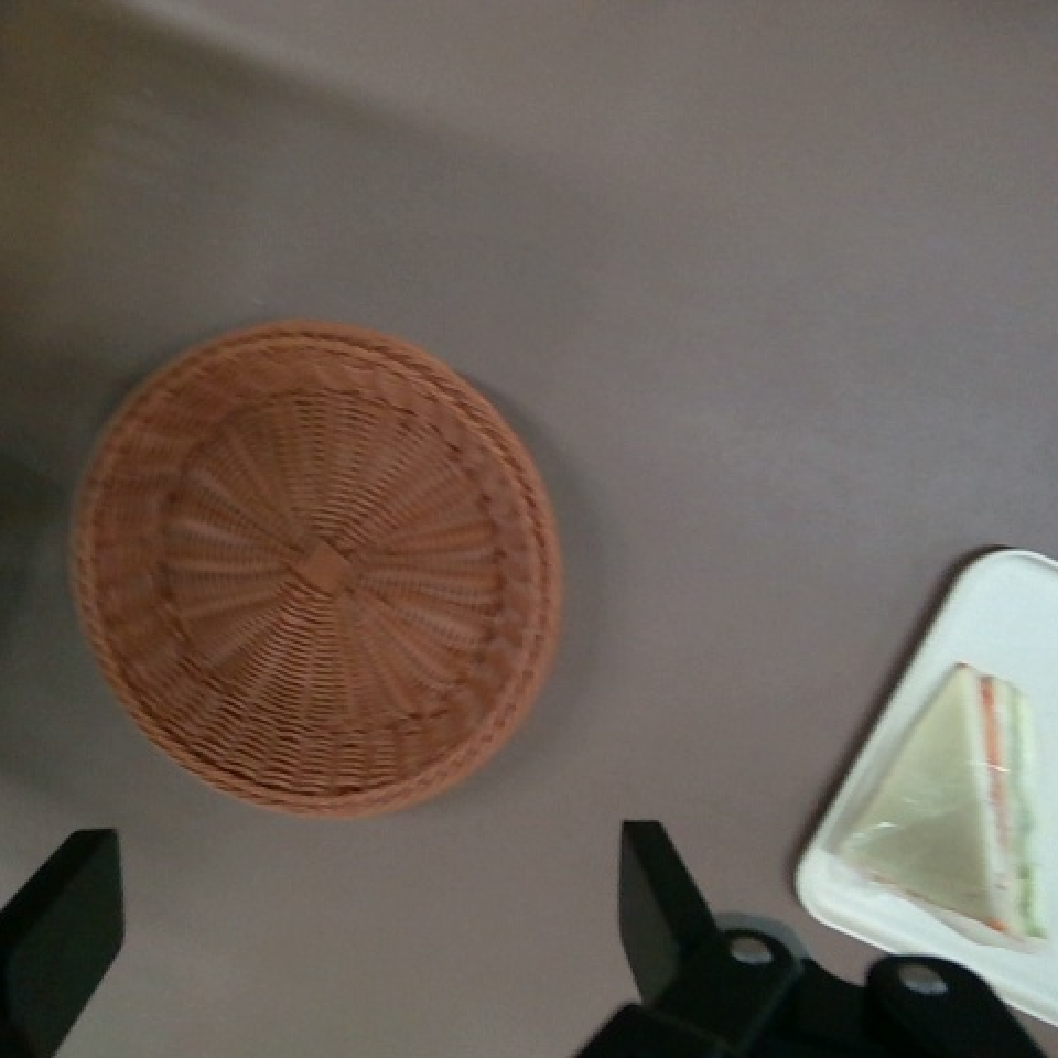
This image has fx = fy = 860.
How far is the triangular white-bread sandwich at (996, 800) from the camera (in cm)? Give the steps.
Physical span ≈ 12.3 cm
Opposite edges: (931, 908), (1033, 740)
Apparent span = √((1033 - 931)² + (908 - 740)²) = 197 px
Depth = focal length × physical span / apparent span = 860 × 12.3 / 197 = 53.7 cm
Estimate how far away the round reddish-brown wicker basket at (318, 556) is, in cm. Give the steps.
Physical span ≈ 29.4 cm
Opposite edges: (317, 322), (317, 814)
Apparent span = 814 - 322 = 492 px
Depth = focal length × physical span / apparent span = 860 × 29.4 / 492 = 51.4 cm
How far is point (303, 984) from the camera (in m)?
0.601
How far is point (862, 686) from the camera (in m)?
0.527
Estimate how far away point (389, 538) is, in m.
0.528
